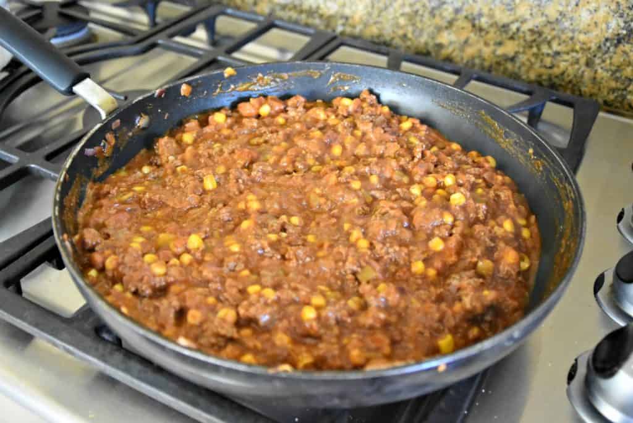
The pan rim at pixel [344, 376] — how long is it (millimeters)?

300 mm

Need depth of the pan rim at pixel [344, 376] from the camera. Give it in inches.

20.4 in

